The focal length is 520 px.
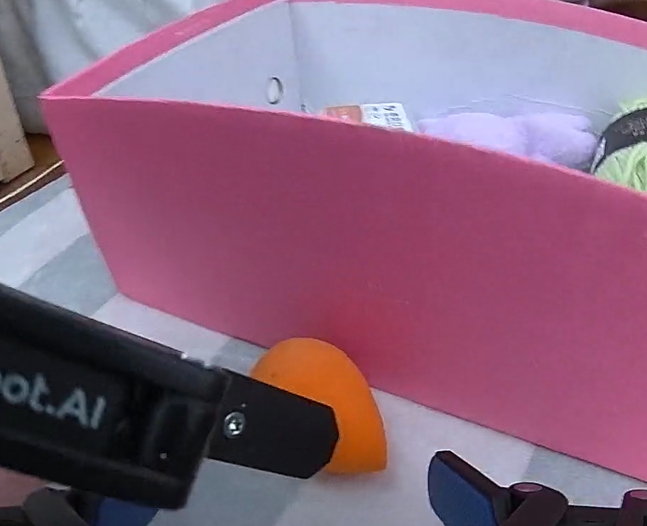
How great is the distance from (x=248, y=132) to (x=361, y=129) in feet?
0.12

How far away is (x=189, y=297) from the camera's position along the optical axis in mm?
223

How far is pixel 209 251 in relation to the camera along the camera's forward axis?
0.20m

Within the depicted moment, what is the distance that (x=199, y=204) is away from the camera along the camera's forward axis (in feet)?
0.59

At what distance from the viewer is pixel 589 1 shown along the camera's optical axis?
0.30m

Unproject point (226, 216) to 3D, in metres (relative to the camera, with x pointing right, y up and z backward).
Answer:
(-0.033, 0.016, -0.178)

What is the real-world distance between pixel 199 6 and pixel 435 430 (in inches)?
13.60

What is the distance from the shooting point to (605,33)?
0.25m

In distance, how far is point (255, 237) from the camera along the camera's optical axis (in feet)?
0.59

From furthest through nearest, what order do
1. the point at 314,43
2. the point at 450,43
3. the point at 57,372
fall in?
1. the point at 314,43
2. the point at 450,43
3. the point at 57,372

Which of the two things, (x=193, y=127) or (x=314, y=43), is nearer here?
(x=193, y=127)

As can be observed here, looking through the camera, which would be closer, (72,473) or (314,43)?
(72,473)

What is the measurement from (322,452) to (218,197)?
0.09 metres

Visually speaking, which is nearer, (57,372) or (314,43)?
(57,372)

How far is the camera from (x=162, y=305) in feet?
0.78

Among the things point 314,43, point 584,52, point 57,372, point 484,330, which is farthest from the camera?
point 314,43

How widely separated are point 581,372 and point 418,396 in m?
0.07

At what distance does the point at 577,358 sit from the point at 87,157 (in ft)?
0.62

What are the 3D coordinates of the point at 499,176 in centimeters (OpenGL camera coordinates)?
(4.2, 2.1, -12.1)

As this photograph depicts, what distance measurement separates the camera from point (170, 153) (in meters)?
0.17

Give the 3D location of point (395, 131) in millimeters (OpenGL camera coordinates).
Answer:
(18, 33, -128)

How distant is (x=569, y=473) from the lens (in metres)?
0.17

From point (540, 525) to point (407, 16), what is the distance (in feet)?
0.99
